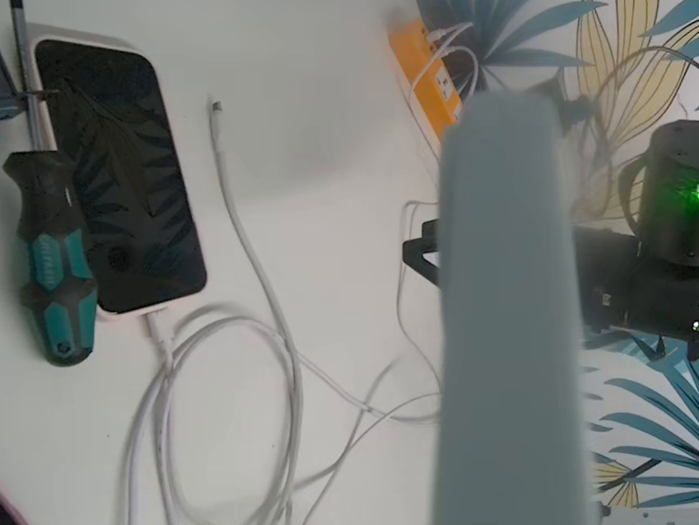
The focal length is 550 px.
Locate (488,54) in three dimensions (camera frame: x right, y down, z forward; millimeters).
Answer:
(199, -277, 752)

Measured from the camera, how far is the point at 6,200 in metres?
0.331

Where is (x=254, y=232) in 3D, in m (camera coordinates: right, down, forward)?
(-0.064, -0.022, 0.448)

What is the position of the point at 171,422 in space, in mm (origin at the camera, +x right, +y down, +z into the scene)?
(-97, 87, 372)

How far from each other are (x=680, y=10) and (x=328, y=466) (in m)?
0.619

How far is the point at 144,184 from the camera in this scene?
0.379 meters

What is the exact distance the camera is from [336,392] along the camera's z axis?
481mm

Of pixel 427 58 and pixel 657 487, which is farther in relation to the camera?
pixel 657 487

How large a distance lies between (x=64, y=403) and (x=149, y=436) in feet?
0.162

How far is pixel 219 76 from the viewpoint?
0.452 m

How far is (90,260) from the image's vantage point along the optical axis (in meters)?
0.346

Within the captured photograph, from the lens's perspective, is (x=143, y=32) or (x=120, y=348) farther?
(x=143, y=32)

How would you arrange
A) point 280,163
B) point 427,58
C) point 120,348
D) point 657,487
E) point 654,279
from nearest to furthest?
point 654,279, point 120,348, point 280,163, point 427,58, point 657,487

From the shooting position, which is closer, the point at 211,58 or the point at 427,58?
the point at 211,58

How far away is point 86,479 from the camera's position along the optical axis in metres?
0.334

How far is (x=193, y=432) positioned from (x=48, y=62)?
21.3 cm

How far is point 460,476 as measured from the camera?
6.3cm

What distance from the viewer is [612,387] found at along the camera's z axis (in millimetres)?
787

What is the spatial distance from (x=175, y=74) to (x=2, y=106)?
0.470ft

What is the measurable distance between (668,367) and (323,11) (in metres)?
0.637

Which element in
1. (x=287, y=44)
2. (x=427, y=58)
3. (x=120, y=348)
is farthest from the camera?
(x=427, y=58)

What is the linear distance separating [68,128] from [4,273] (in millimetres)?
79

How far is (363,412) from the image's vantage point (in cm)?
50.2
